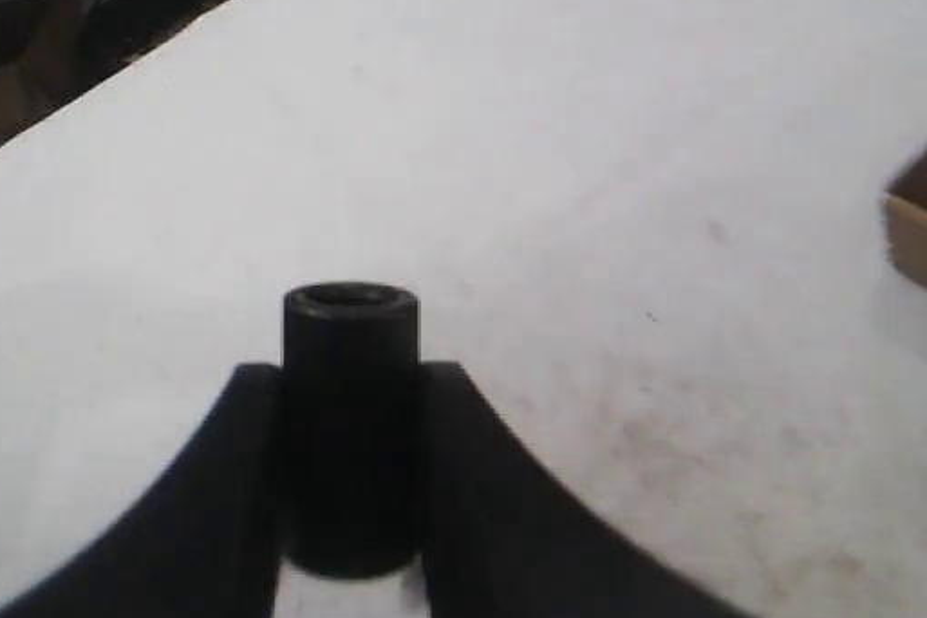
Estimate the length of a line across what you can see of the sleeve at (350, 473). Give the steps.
True span ~ 3.5 cm
Edge pixels: (350, 282), (350, 579)
Span in pixels = 579 - 282 = 297 px
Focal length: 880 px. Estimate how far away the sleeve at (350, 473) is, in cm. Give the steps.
Distance from the camera = focal length * true span / span in pixels = 880 * 3.5 / 297 = 10.4 cm
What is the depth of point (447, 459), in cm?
9.2
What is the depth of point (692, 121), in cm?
46.3
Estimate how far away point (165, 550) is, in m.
0.073
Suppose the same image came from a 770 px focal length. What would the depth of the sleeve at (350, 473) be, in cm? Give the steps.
Distance from the camera = focal length * true span / span in pixels = 770 * 3.5 / 297 = 9.1 cm
